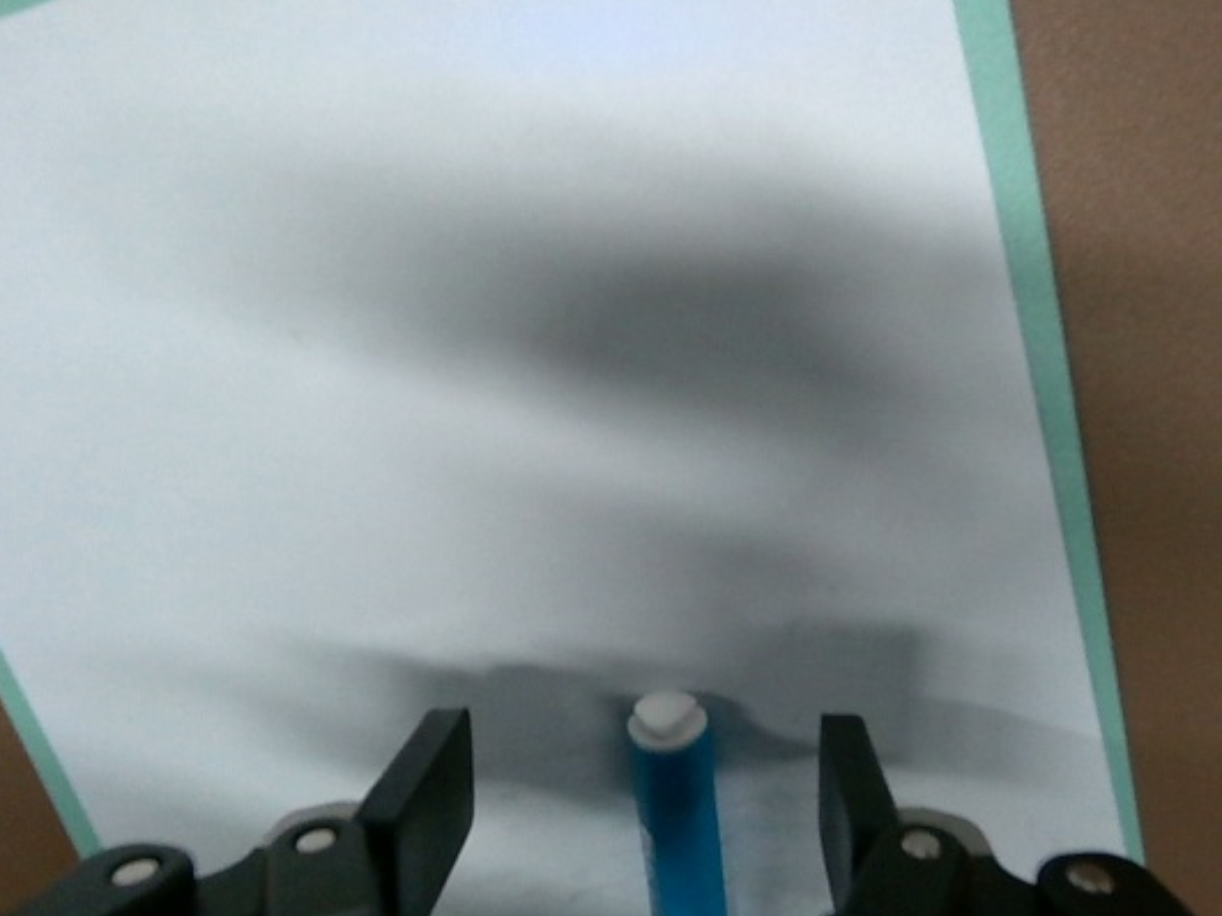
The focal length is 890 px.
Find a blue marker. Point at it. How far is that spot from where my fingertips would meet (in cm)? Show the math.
Where the fingertips would meet: pixel (651, 758), depth ≈ 16.4 cm
Blue marker: pixel (675, 843), depth ≈ 17.1 cm
Forward = object depth - fingertip depth = 17.1 - 16.4 = 0.7 cm
Right of the fingertips ≈ 0.4 cm
Down from the fingertips ≈ 1.9 cm
Straight-line distance = sqrt(forward^2 + right^2 + down^2) = sqrt(0.7^2 + 0.4^2 + 1.9^2) = 2.1 cm
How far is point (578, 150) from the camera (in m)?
0.151
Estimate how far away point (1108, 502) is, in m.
0.162
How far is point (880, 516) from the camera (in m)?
0.164
